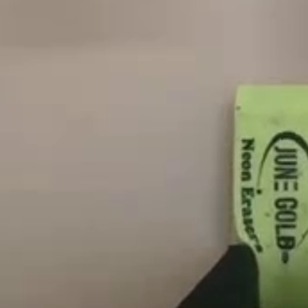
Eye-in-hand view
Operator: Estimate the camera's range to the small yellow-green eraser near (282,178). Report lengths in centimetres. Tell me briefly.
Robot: From the lens, the small yellow-green eraser near (282,178) is about 9.9 cm away.
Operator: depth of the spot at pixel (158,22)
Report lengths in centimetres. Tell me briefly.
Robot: The range from the camera to the spot at pixel (158,22) is 10.0 cm.
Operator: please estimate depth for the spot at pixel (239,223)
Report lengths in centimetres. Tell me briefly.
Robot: The distance from the camera to the spot at pixel (239,223) is 9.6 cm.
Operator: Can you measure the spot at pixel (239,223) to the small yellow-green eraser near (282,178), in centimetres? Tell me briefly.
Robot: From the spot at pixel (239,223) to the small yellow-green eraser near (282,178) it is 1.1 cm.
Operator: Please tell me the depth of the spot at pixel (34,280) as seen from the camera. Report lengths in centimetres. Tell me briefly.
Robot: Along the camera's viewing axis, the spot at pixel (34,280) is 9.0 cm out.
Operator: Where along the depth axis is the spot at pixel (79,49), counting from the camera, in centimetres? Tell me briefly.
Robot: From the lens, the spot at pixel (79,49) is about 9.8 cm away.
